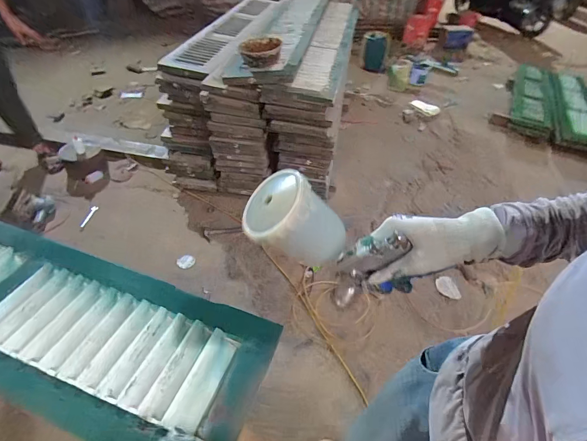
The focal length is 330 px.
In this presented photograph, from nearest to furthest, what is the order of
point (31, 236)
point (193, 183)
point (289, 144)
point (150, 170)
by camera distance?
1. point (31, 236)
2. point (289, 144)
3. point (193, 183)
4. point (150, 170)

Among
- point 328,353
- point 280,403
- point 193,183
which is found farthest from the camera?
point 193,183

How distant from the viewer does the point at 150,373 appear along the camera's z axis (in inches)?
22.11

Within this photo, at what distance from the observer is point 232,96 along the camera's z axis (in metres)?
1.524

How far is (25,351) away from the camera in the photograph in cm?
57.6

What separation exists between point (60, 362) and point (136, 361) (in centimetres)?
13.4

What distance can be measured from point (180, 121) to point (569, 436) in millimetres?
1973

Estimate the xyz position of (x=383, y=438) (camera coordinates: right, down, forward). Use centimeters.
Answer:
(15.7, 38.1, 57.0)

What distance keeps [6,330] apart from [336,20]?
228.5 cm

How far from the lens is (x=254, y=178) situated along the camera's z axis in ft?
6.369

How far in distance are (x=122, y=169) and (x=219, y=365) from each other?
205.8 centimetres

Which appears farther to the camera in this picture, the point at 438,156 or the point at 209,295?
the point at 438,156

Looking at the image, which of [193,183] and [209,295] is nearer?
[209,295]

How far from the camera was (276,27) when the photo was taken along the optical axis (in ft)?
7.441

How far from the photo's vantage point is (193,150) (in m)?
1.905

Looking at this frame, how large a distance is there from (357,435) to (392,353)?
710mm

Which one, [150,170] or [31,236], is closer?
[31,236]

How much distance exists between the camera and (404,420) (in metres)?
0.491

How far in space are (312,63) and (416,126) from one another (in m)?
1.390

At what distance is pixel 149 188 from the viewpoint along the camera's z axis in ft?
7.264

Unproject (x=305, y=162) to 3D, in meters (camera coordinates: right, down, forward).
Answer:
(0.066, -0.318, 1.786)

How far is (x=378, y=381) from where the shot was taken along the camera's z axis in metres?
1.296

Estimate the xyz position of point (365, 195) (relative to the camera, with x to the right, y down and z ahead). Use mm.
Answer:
(468, -163, 2108)
